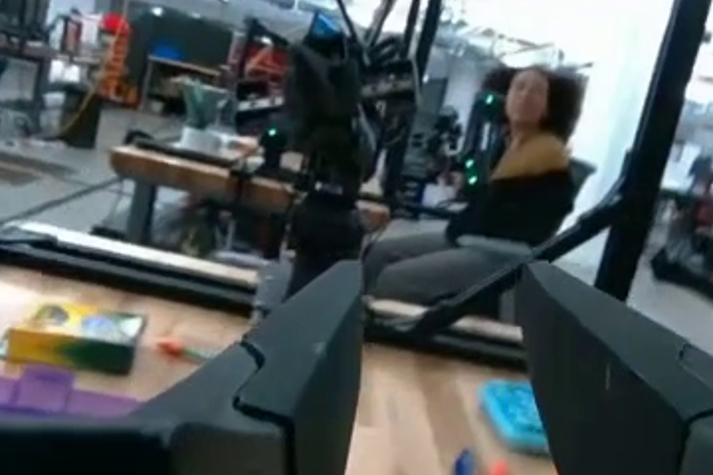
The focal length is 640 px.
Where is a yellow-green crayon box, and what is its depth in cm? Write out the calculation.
Position in the image: (76, 335)
Opposite edges: (11, 328), (135, 344)
Size in pixels = sqrt((135 - 11)**2 + (344 - 328)**2) = 125 px
Physical size ~ 10.1 cm
Depth = focal length * physical size / size in pixels = 640 * 10.1 / 125 = 51.7 cm
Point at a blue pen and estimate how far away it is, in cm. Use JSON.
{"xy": [462, 470], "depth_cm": 53.7}
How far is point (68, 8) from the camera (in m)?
5.176
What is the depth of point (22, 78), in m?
5.334
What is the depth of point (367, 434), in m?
0.564
